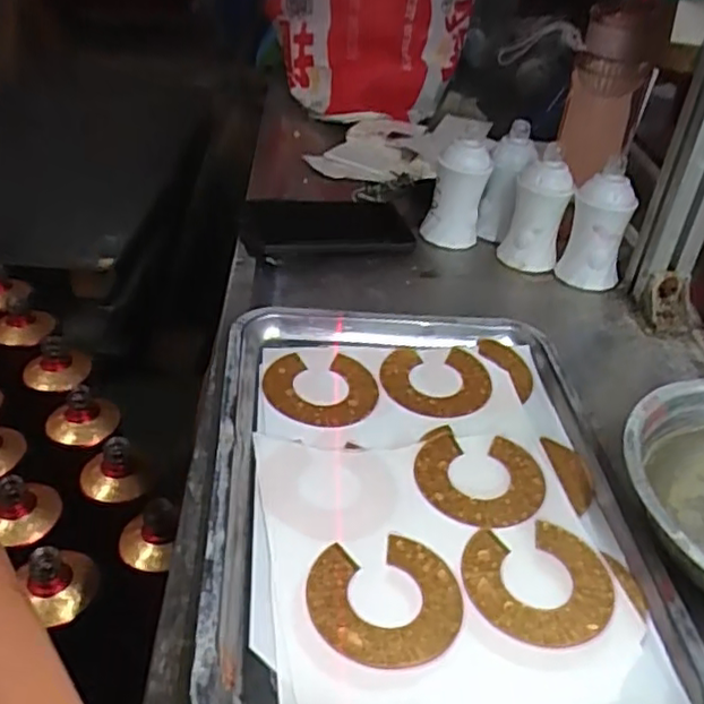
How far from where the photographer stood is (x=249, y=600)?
38.0cm

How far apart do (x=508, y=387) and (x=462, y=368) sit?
0.04 meters

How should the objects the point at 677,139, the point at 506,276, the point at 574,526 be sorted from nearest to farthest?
the point at 574,526, the point at 677,139, the point at 506,276

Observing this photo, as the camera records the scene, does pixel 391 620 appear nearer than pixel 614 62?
Yes

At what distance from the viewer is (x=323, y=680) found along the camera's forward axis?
0.35 metres

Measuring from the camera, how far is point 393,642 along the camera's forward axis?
1.216 ft

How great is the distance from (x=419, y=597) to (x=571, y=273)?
413mm

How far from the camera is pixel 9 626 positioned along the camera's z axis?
0.27 meters

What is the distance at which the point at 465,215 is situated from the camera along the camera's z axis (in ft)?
2.43

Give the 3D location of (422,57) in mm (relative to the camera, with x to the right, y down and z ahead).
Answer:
(100, -417, 1012)

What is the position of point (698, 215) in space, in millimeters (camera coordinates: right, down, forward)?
(306, -120, 631)

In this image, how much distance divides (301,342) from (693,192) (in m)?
0.36

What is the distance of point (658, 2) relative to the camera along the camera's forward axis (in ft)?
2.13

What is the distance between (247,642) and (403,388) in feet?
0.79

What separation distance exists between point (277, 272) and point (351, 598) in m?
0.36

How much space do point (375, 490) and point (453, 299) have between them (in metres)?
0.30

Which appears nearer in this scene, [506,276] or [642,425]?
[642,425]

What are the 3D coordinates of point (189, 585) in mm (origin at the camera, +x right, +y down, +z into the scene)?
(-88, 126, 386)

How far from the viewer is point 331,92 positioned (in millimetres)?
1044

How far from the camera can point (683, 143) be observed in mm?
617

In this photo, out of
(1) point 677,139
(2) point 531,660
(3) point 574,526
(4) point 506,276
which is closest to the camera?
(2) point 531,660

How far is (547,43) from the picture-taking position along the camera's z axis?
121.7cm

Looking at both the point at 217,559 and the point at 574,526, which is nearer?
the point at 217,559
